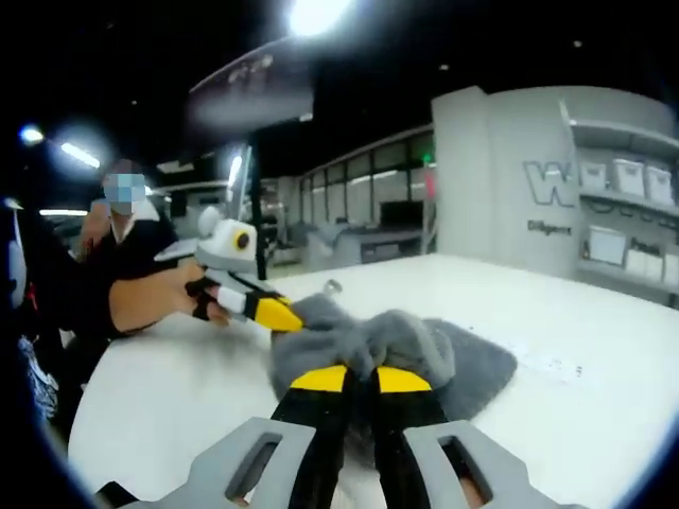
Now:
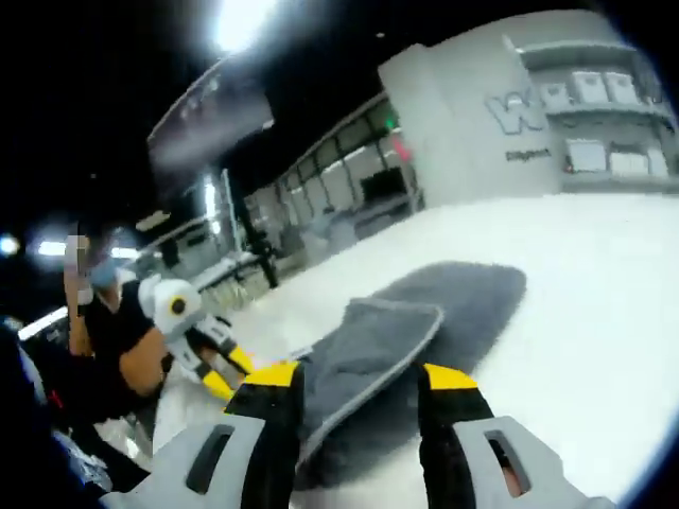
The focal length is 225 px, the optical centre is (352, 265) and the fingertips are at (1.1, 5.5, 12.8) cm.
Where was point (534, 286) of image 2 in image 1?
[524, 369]
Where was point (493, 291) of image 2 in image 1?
[488, 360]
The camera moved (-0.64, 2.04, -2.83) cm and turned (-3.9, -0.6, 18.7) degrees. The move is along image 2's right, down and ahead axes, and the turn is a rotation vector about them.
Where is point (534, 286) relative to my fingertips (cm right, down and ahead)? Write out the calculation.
In image 1: (524, 369)
Lens distortion: too large to triangulate
Depth: about 22.0 cm
Right of the camera: about 23.3 cm
Down from the camera: about 2.8 cm
Offset = (right, down, depth) - fingertips = (23.3, 2.8, 22.0) - (1.1, 5.5, 12.8) = (22.2, -2.7, 9.2) cm
Would closing now pinch that exact spot? no
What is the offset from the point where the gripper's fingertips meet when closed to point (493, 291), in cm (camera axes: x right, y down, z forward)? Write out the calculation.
In image 1: (488, 360)
Lens distortion: too large to triangulate
Depth: about 22.8 cm
Right of the camera: about 16.7 cm
Down from the camera: about 3.1 cm
Offset = (right, down, depth) - fingertips = (16.7, 3.1, 22.8) - (1.1, 5.5, 12.8) = (15.6, -2.4, 10.0) cm
Would closing now pinch that exact spot? no
